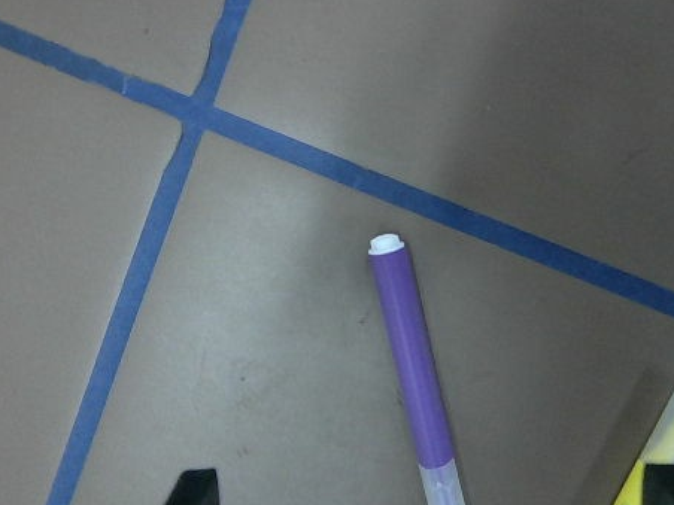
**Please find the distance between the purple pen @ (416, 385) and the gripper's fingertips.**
About 0.116m.

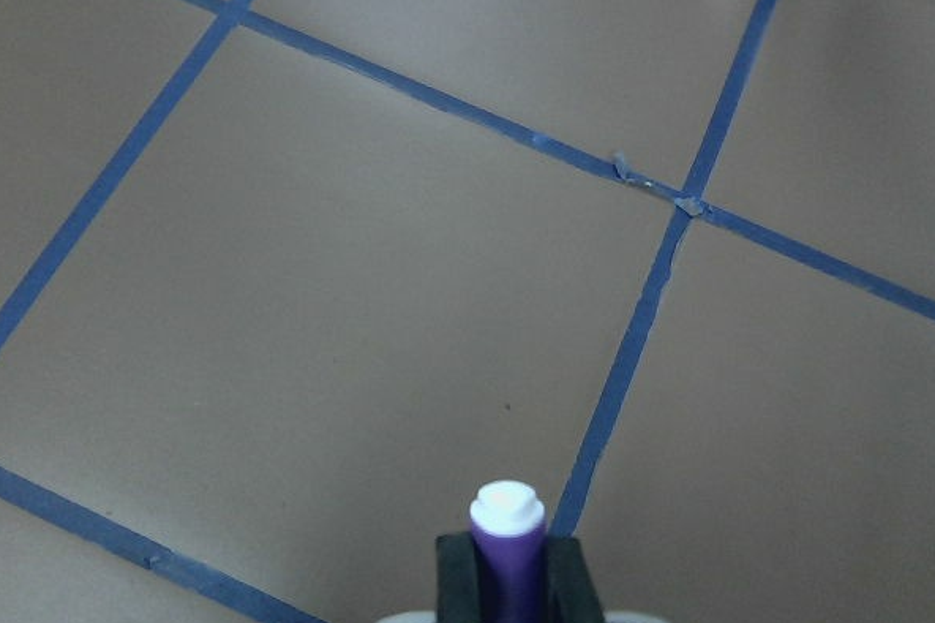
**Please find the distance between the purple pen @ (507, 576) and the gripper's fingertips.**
About 0.025m.

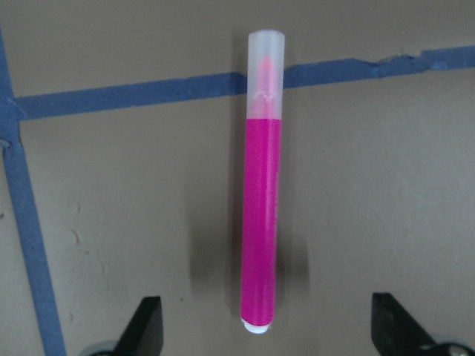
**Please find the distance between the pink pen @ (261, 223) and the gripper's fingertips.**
About 0.039m.

